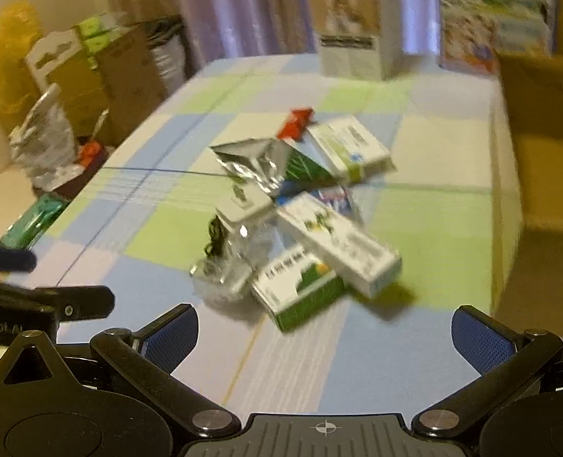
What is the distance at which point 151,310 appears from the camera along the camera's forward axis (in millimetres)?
388

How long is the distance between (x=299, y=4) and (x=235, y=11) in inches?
12.19

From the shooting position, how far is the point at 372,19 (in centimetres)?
58.0

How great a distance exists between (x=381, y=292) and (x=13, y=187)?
1553 mm

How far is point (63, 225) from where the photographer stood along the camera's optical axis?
541 mm

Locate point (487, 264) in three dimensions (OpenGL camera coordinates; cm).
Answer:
(20.0, -3.7, -34.0)

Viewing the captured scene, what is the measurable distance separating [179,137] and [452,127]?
454 millimetres

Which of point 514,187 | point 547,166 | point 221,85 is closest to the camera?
point 514,187

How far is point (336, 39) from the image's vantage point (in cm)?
64.5

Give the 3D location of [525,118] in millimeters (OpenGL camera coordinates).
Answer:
(337, 153, -446)

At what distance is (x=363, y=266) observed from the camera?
0.988ft

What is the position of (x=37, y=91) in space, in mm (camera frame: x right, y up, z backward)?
(-1023, 541, -1295)

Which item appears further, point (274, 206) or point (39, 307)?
point (274, 206)

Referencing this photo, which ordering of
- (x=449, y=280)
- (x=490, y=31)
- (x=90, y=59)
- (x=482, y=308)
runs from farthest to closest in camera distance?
(x=90, y=59) > (x=490, y=31) > (x=449, y=280) > (x=482, y=308)

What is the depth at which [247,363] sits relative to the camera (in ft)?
1.058

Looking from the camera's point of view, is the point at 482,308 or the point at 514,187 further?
the point at 482,308

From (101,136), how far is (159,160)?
0.836 m

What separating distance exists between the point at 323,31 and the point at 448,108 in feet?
0.903

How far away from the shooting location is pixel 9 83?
1261mm

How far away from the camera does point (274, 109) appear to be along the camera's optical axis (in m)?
0.659

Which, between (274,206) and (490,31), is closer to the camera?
(274,206)

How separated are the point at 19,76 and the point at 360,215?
1574 mm

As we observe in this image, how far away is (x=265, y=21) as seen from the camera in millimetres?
1560
